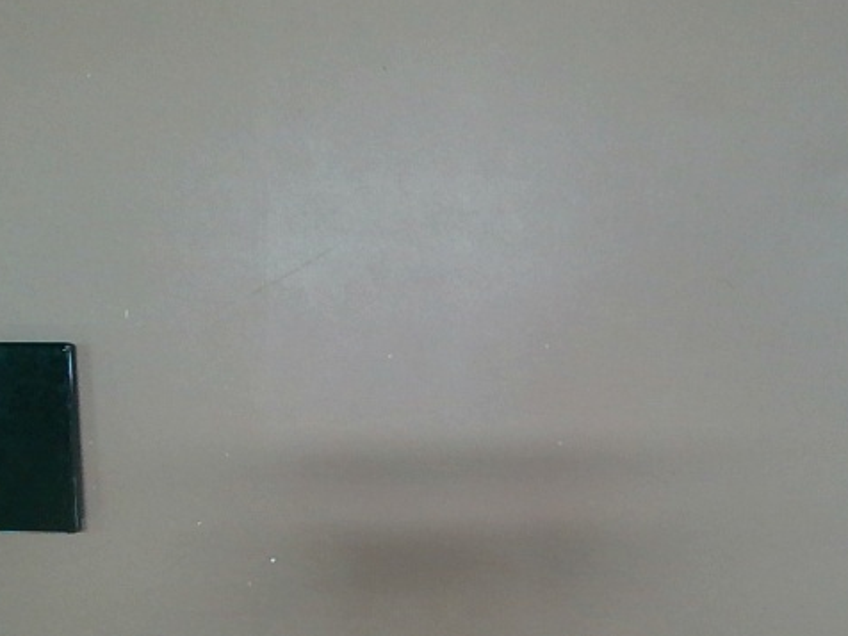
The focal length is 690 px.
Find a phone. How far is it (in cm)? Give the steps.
Location: (34, 435)
Opposite edges: (29, 343), (37, 531)
Span in the image = √((37 − 29)² + (531 − 343)²) = 188 px
Real span ≈ 15.7 cm
Distance = focal length × real span ÷ span in the image = 690 × 15.7 ÷ 188 = 57.6 cm
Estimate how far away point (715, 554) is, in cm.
57.7
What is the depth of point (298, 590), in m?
0.582
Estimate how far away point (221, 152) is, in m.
0.539
